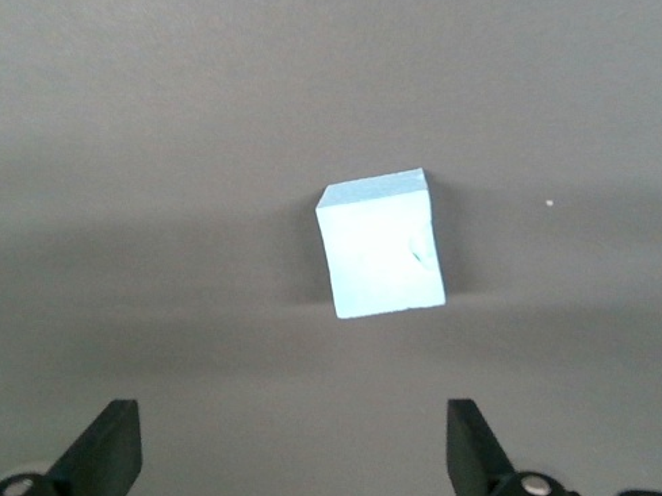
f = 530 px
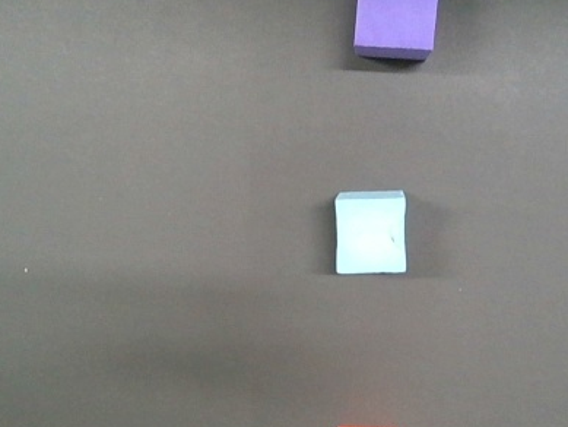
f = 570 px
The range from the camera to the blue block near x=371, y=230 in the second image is 461 mm.
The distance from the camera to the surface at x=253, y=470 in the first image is 389 mm.
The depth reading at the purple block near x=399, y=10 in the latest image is 432 mm.
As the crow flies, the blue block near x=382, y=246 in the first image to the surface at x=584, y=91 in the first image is 142 mm.
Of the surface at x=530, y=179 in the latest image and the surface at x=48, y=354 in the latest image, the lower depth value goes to the surface at x=530, y=179 in the latest image.
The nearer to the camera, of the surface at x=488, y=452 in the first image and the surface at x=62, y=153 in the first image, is the surface at x=488, y=452 in the first image.
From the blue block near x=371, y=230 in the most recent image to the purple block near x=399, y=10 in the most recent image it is 169 mm.
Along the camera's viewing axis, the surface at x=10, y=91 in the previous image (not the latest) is 314 mm out.
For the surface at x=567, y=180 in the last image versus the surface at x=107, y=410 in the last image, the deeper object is the surface at x=107, y=410 in the last image.
